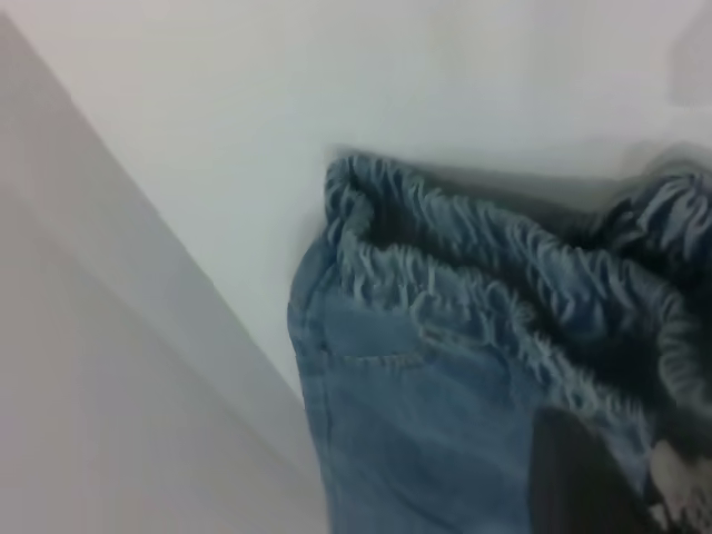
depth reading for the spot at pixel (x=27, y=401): 17.8 inches
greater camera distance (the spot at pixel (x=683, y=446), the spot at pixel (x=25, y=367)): the spot at pixel (x=25, y=367)
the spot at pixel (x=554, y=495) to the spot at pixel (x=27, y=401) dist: 16.6 inches
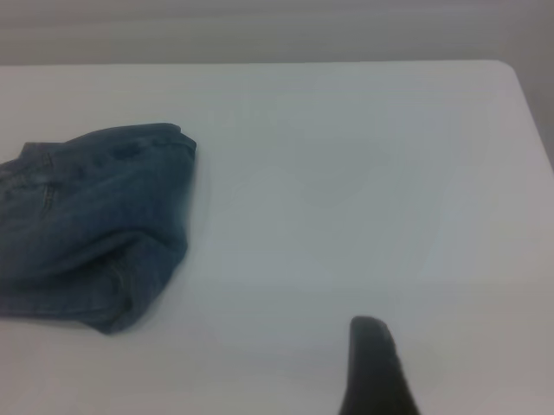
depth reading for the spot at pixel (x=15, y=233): 21.5 inches
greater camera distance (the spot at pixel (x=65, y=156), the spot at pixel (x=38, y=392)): the spot at pixel (x=65, y=156)
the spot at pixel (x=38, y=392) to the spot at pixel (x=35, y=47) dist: 22.1 inches
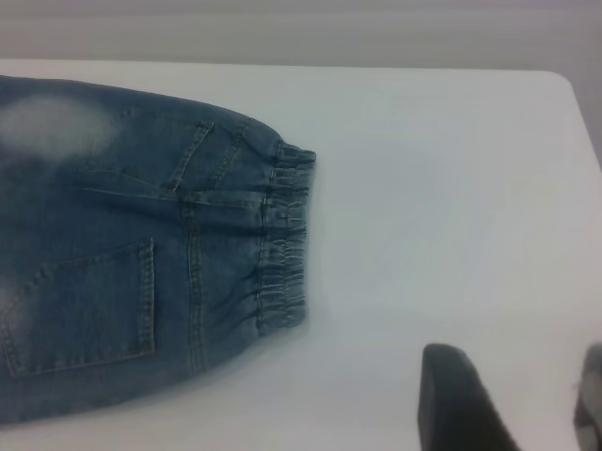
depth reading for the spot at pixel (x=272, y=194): 22.5 inches
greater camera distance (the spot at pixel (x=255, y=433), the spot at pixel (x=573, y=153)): the spot at pixel (x=573, y=153)
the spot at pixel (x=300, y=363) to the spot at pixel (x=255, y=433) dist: 2.6 inches
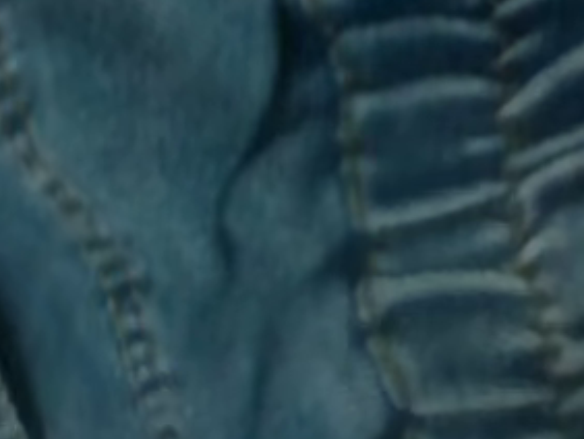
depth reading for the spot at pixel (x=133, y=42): 7.1 inches
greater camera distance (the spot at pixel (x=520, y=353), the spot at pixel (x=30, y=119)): the spot at pixel (x=30, y=119)
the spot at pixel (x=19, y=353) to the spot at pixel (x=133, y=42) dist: 2.7 inches
